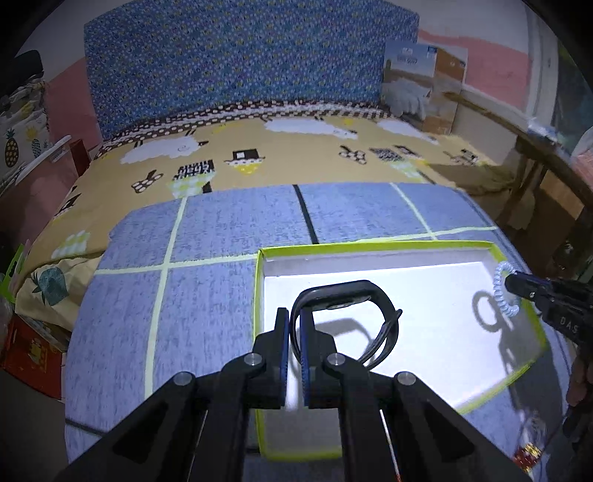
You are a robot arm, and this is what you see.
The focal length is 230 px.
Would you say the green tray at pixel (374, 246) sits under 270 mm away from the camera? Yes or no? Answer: yes
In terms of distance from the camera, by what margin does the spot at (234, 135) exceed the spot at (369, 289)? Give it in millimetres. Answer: 551 mm
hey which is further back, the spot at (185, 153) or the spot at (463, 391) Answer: the spot at (185, 153)
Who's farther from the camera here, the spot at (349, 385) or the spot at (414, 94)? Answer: the spot at (414, 94)
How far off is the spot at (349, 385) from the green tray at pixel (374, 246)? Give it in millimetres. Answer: 153 mm
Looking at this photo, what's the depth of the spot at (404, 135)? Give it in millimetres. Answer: 823 mm
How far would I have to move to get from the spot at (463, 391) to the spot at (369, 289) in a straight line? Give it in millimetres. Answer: 131 mm
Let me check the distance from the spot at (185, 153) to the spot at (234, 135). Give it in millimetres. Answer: 190 mm
